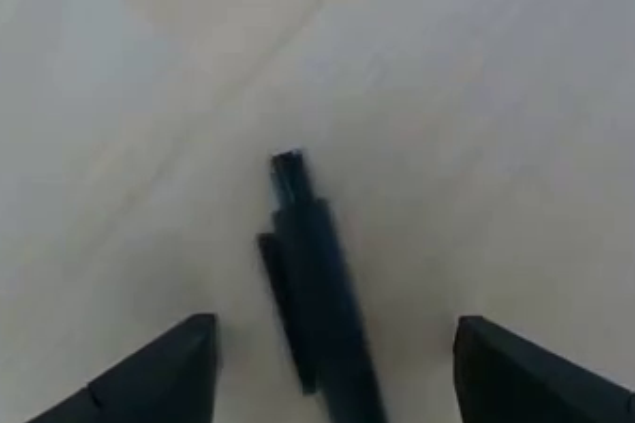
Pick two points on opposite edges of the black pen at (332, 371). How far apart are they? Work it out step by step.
Real size ~ 1.3 cm
Endpoints: (301, 381), (371, 360)
Size in pixels = sqrt((371 - 301)**2 + (381 - 360)**2) = 73 px
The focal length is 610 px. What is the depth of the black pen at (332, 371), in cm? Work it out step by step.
Depth = focal length * real size / size in pixels = 610 * 1.3 / 73 = 10.9 cm
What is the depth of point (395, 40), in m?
0.106
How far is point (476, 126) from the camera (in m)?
0.108
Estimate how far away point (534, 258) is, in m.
0.110
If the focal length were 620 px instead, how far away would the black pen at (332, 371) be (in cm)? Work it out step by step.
Depth = focal length * real size / size in pixels = 620 * 1.3 / 73 = 11.0 cm
